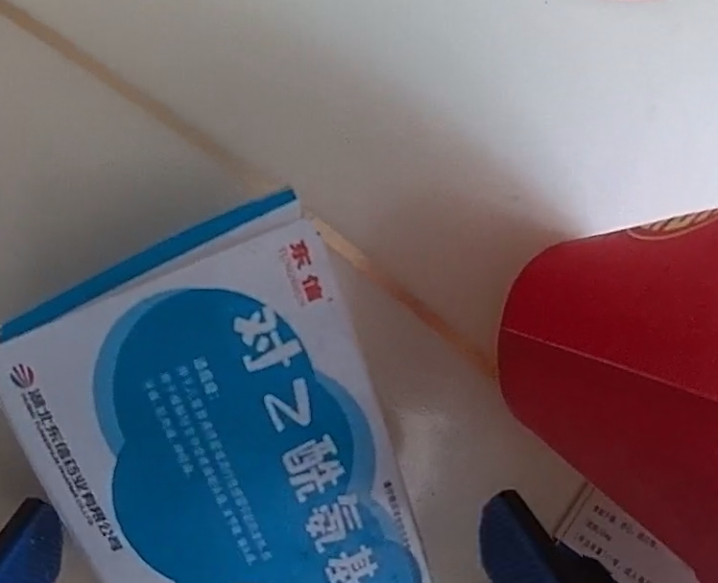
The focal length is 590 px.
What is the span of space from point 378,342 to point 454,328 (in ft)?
0.059

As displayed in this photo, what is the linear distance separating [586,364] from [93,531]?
0.291ft

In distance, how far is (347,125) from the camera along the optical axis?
0.112 m

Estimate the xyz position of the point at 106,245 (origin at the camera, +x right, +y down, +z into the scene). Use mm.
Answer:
(-44, -9, 98)

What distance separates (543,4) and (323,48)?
6.1cm

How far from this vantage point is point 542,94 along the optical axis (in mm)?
130

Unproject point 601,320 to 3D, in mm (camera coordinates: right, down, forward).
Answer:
(43, 4, 99)

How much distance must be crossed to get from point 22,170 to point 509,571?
0.113 meters

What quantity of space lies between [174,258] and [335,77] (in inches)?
2.08

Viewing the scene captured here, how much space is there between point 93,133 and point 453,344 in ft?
0.276

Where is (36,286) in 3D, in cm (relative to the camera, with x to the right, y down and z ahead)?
(-5.6, -0.2, 9.3)

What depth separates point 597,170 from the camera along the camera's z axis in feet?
0.454

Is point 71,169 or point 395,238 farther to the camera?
point 395,238

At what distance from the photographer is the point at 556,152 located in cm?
13.3

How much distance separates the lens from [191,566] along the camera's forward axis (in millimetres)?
87

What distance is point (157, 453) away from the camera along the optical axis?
82 mm

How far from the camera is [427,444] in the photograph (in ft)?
0.418

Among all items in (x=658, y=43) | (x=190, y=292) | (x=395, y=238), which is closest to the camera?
(x=190, y=292)

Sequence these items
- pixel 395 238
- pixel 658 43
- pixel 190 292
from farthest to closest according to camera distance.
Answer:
pixel 658 43, pixel 395 238, pixel 190 292

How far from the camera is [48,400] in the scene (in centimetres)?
7.7

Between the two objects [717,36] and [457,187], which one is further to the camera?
[717,36]

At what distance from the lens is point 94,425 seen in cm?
7.9
